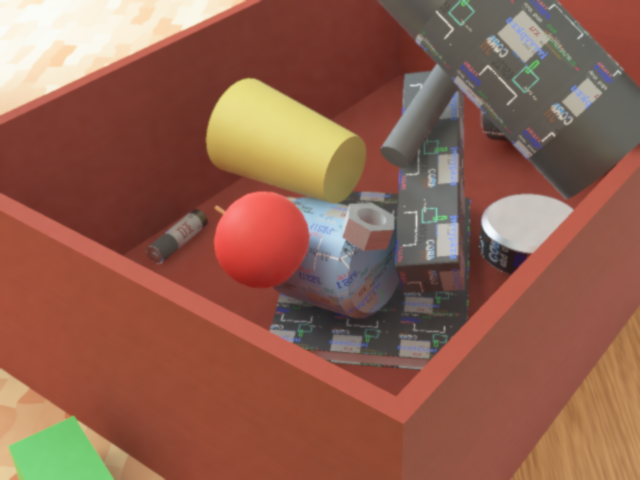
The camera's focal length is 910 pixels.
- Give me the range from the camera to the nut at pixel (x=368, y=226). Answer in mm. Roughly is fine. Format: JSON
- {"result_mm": 612}
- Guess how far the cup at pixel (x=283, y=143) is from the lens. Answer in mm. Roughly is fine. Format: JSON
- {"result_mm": 671}
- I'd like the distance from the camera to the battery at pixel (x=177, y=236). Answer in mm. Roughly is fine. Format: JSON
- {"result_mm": 790}
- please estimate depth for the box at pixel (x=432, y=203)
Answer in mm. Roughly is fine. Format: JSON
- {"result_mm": 667}
